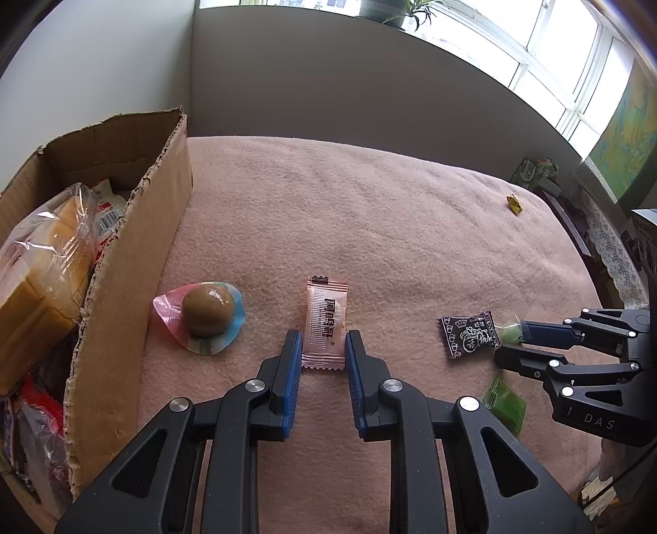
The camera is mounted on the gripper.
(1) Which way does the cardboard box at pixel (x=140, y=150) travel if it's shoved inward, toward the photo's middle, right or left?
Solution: right
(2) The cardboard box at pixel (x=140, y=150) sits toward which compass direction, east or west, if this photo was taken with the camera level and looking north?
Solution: west
